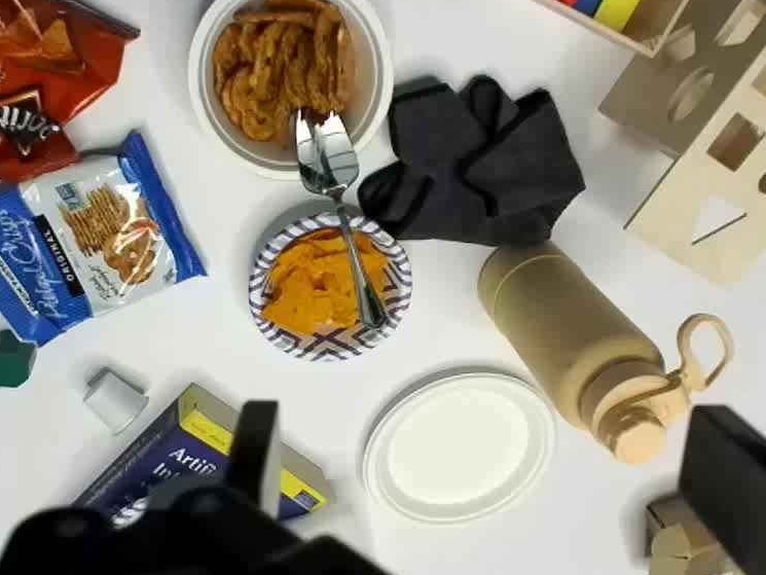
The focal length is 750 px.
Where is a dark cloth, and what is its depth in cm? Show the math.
Location: (482, 181)
Endpoints: (467, 242), (479, 76)
Apparent size = sqrt((479 - 467)^2 + (242 - 76)^2) = 166 px
True size ≈ 14.3 cm
Distance = focal length * true size / apparent size = 750 * 14.3 / 166 = 64.6 cm
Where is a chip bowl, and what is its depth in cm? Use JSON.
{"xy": [268, 157], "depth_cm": 60.8}
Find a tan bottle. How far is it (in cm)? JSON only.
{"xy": [588, 353], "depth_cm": 57.1}
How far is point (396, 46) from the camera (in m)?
0.624
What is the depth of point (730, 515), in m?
0.141
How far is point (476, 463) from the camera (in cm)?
87.4
